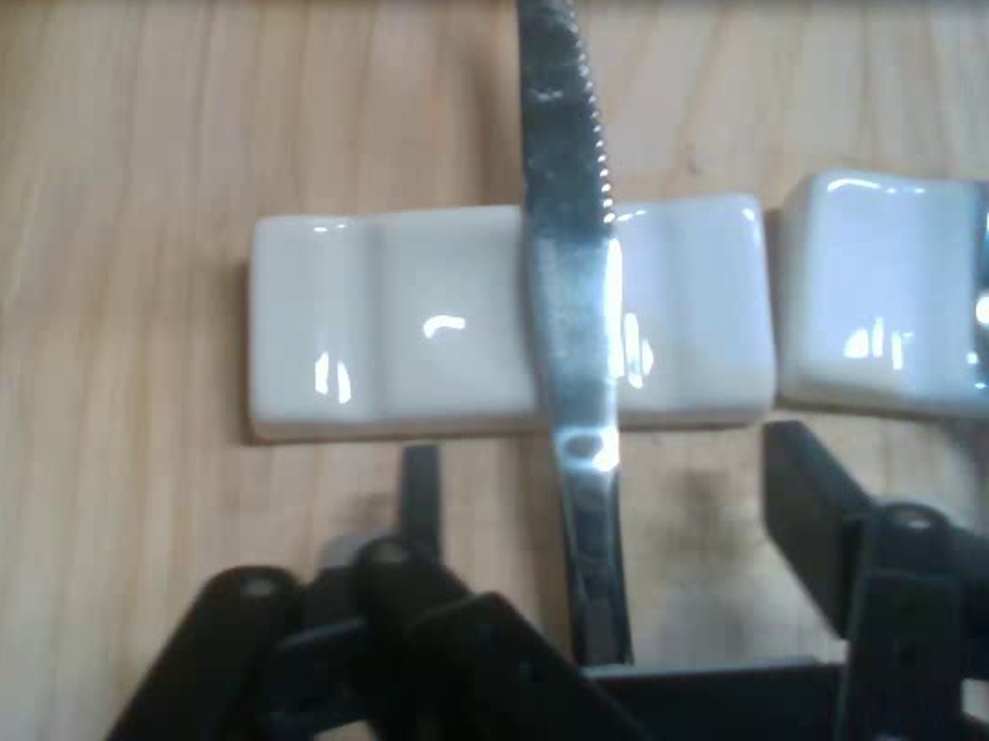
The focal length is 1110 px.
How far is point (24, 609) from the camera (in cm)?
22.2
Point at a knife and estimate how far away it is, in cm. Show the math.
Location: (571, 244)
Endpoints: (530, 294), (621, 288)
Size in pixels = √((621 - 530)² + (294 - 288)²) = 91 px
Physical size ≈ 1.8 cm
Distance from the camera = focal length · physical size / size in pixels = 1110 · 1.8 / 91 = 22.0 cm
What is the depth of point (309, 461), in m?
0.228
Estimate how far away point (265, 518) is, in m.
0.225
